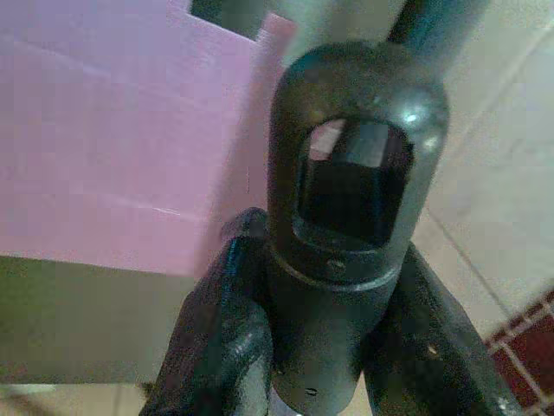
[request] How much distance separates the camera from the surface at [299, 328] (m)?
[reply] 0.06m
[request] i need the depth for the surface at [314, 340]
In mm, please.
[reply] 65mm
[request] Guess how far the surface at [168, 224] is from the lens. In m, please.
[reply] 0.46m
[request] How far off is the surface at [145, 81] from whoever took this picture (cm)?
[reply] 35cm
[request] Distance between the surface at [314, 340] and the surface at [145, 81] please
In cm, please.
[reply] 35cm
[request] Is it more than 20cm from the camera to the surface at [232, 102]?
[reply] yes
